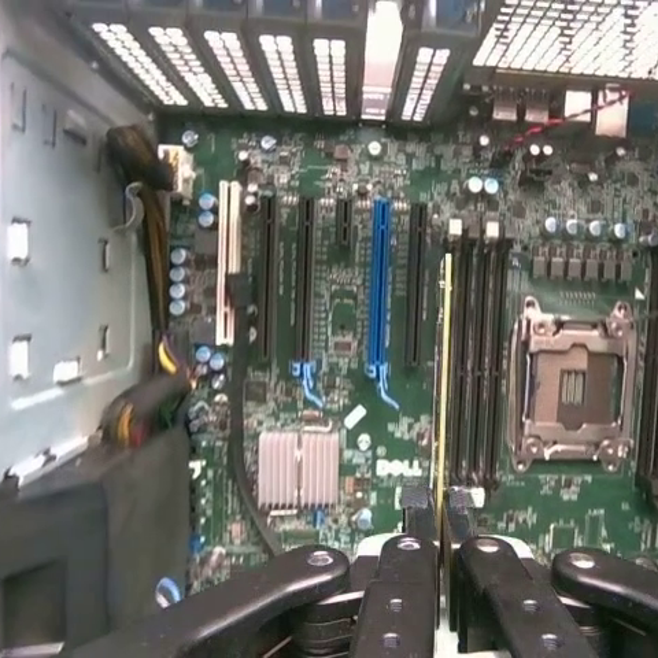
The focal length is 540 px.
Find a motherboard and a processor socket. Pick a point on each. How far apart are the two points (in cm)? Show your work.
Motherboard: pixel (461, 287), depth ≈ 30.7 cm
Processor socket: pixel (573, 366), depth ≈ 31.5 cm
Difference across the image ≈ 8.1 cm
Depth difference = 31.5 − 30.7 = 0.8 cm
Distance = √(difference across the image² + depth difference²) = √(8.1² + 0.8²) = 8.1 cm
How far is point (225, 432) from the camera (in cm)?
30.4
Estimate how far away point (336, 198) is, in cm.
29.9
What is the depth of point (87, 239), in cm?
22.0
